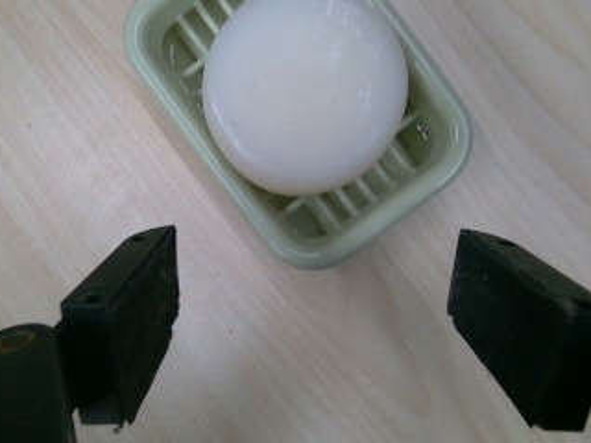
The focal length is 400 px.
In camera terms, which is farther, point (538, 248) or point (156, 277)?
point (538, 248)

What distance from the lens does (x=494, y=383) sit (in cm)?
18.0

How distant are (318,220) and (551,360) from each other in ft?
0.35

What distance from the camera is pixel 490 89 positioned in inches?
6.76

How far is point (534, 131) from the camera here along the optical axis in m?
0.17

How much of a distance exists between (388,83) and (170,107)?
7.7 centimetres

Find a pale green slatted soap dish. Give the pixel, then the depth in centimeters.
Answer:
(447, 157), 14.2 centimeters

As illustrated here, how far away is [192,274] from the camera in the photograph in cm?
18.0

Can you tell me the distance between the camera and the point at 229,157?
5.11 inches

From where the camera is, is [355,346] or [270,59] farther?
[355,346]

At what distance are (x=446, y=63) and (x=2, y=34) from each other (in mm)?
199

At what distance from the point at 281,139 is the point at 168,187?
7.6 cm

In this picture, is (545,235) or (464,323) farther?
(545,235)

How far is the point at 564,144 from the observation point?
17.2cm

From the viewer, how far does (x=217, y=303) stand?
18.1 cm

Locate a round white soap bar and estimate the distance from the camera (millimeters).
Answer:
(305, 89), 122 millimeters

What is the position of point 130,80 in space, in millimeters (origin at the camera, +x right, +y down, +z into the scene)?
(-74, -63, 176)

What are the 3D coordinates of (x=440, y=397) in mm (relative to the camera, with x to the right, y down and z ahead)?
(64, 78, 181)

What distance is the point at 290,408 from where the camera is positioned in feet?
0.60
